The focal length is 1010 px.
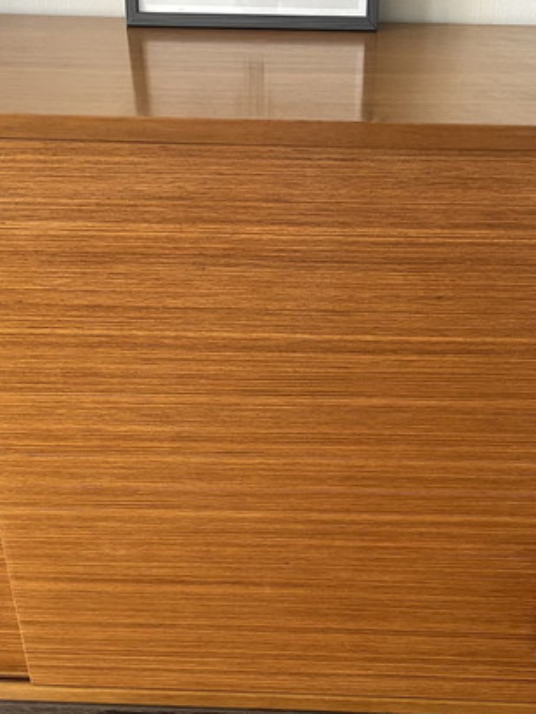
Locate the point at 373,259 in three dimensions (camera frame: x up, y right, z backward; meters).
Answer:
(0.08, 0.09, -0.83)

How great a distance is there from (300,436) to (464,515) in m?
0.18

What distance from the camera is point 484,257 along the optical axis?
828mm

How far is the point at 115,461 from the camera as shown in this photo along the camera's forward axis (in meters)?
0.95

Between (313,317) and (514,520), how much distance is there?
0.29 meters

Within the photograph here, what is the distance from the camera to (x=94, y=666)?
108cm

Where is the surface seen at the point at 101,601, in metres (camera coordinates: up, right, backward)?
(-0.25, -0.17, -1.04)

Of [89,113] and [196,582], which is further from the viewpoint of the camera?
[196,582]

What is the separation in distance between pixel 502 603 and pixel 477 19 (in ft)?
2.07

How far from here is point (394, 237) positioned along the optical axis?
32.4 inches

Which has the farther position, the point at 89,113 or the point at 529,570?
the point at 529,570

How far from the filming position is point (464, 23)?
114cm

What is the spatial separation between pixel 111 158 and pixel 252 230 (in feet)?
0.40

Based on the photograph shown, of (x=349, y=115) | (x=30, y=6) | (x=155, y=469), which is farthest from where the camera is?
(x=30, y=6)

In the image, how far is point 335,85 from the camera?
0.89 meters

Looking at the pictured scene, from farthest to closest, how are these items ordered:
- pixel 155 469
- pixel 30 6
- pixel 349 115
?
pixel 30 6 → pixel 155 469 → pixel 349 115

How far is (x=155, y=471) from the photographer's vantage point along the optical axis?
95 cm

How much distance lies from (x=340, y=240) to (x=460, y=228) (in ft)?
0.32

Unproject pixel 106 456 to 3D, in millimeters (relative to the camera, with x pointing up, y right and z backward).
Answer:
(-93, -150, -945)

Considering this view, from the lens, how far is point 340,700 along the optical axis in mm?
1072

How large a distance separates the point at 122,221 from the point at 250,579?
39 cm

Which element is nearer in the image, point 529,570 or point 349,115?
point 349,115

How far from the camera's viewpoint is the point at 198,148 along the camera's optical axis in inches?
31.5
